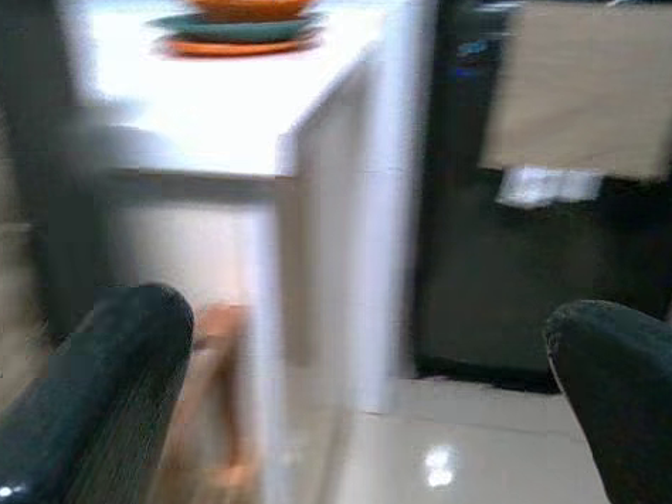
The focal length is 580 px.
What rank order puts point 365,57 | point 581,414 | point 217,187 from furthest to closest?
point 365,57, point 217,187, point 581,414

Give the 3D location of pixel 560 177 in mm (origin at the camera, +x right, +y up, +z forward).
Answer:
(392, 130, 1017)

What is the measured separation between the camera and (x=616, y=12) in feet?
2.946

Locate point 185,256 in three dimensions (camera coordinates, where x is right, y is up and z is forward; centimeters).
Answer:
(-13.0, -0.4, 49.3)

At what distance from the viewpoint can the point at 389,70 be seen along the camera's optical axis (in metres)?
0.881

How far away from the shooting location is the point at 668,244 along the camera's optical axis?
3.429 ft

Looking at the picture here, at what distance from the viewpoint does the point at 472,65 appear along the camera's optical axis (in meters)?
0.965

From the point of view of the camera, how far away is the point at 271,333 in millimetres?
525

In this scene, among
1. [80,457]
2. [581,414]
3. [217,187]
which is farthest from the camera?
[217,187]

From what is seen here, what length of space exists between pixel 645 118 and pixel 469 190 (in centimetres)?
30.2

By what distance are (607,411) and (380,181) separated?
874mm

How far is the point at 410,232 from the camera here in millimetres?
1053

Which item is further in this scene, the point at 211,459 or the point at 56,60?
the point at 211,459

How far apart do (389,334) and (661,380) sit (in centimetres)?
100.7

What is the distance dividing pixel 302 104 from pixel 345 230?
1.203 ft

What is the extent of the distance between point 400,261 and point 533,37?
42.3cm

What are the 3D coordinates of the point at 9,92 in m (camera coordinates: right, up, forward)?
(-0.155, 0.076, 0.271)

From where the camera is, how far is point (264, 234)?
0.476 meters

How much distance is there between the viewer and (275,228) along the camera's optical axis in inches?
19.23

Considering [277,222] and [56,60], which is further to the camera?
[277,222]

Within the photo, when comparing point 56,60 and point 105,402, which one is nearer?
point 105,402

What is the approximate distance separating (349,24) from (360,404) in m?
0.708

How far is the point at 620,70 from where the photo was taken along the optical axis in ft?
3.045
